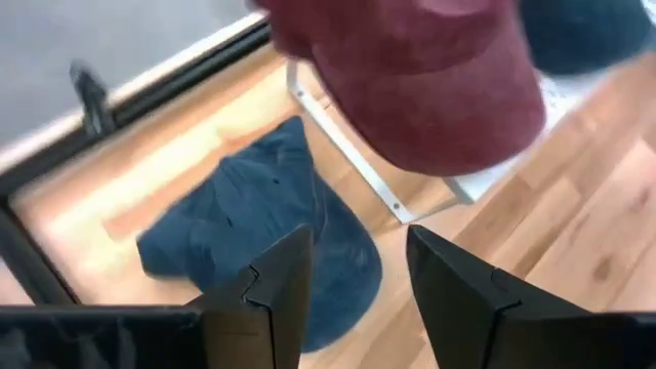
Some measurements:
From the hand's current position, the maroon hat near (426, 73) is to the right.
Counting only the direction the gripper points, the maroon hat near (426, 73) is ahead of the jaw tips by 14 centimeters.
